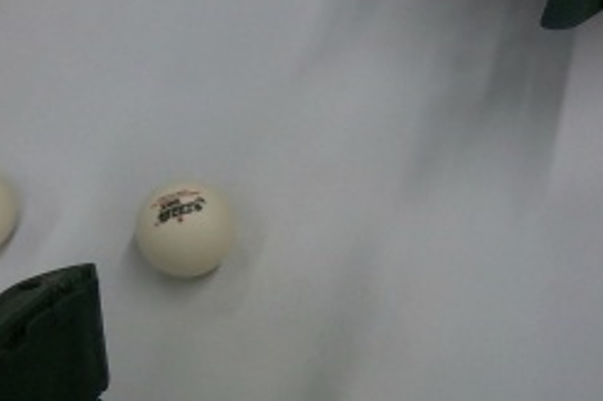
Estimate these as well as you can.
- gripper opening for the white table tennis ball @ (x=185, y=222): 1.5 in
